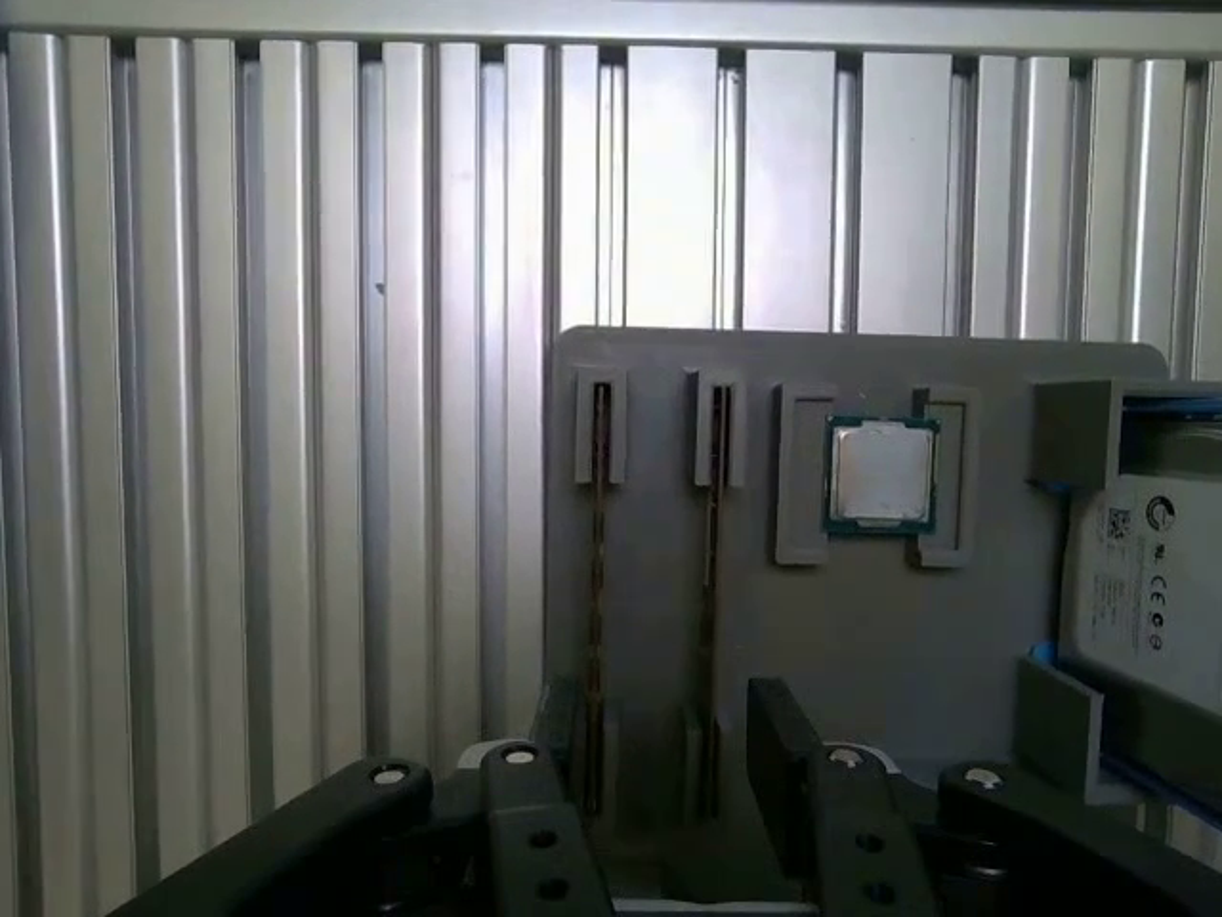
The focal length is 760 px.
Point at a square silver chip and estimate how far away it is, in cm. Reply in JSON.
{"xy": [881, 488], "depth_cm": 23.9}
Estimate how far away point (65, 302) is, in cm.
24.7
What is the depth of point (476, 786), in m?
0.110
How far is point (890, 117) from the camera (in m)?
0.250
